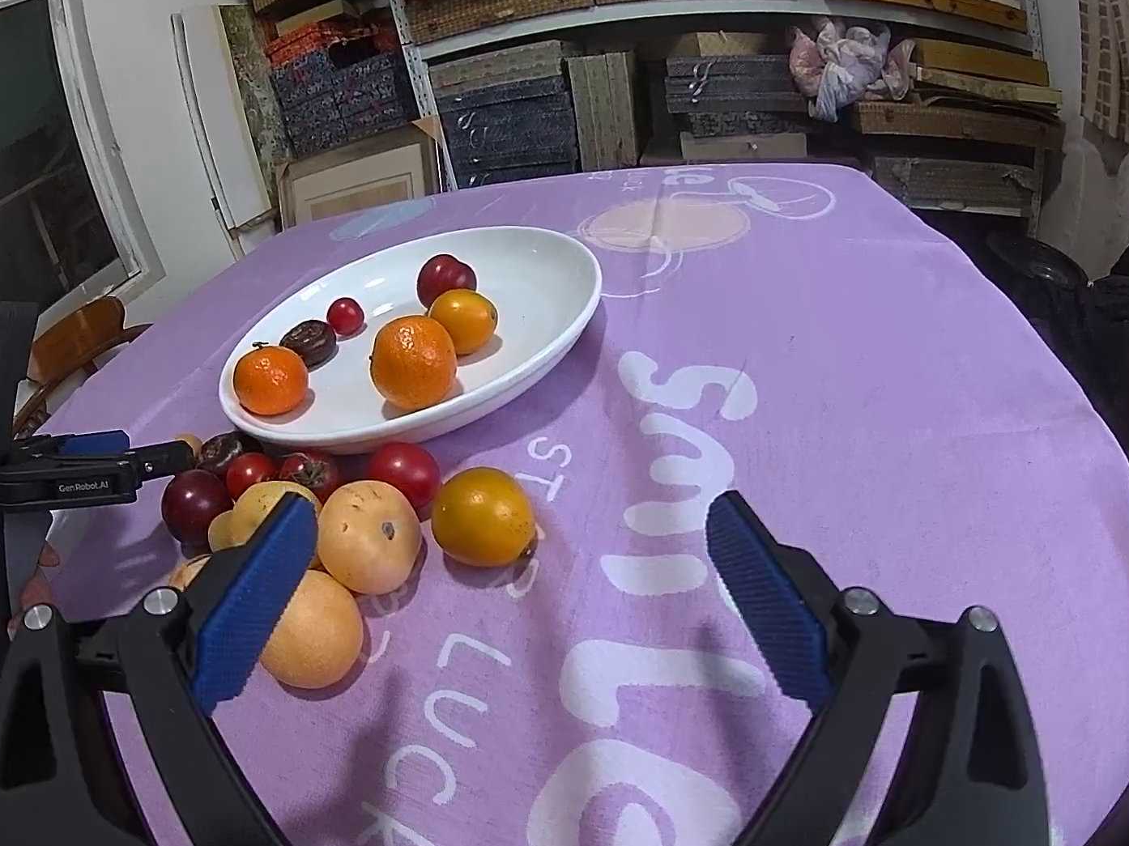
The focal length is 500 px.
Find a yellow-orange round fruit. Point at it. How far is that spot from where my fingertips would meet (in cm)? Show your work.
Where the fingertips would meet: pixel (515, 498), depth ≈ 12.9 cm
Yellow-orange round fruit: pixel (483, 515), depth ≈ 16.7 cm
Ahead = object depth - fingertip depth = 16.7 - 12.9 = 3.8 cm
Right of the fingertips ≈ -1.1 cm
Down from the fingertips ≈ 1.7 cm
Distance = √(ahead² + right² + down²) = √(3.8² + (-1.1)² + 1.7²) = 4.3 cm
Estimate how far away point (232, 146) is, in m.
1.40
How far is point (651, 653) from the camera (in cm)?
13.7
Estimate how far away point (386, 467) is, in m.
0.20
